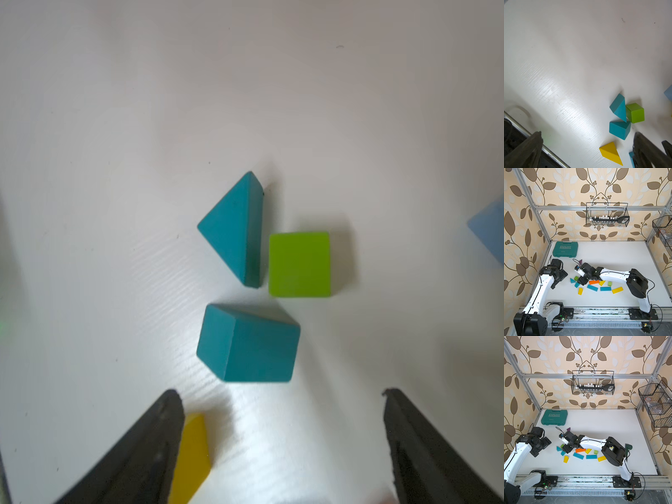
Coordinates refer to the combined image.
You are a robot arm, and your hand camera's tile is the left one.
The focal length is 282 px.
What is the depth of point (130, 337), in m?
0.172
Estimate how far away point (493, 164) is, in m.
0.156
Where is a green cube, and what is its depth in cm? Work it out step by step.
Pixel: (299, 263)
Edge pixels: (269, 265), (330, 265)
Size in pixels = 330 - 269 = 61 px
Physical size: about 2.9 cm
Distance from the camera = focal length * physical size / size in pixels = 282 * 2.9 / 61 = 13.4 cm
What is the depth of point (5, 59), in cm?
22.6
